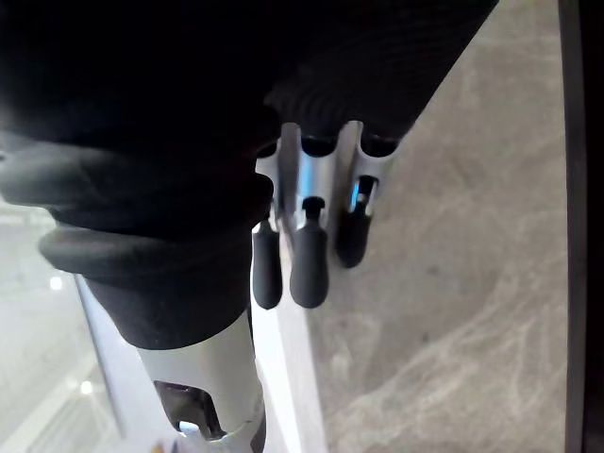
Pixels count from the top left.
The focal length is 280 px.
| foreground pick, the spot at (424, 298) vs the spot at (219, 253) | The spot at (219, 253). |
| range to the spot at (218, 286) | 6.6 cm. |
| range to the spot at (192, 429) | 8.1 cm. |
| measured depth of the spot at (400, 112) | 7.4 cm. |
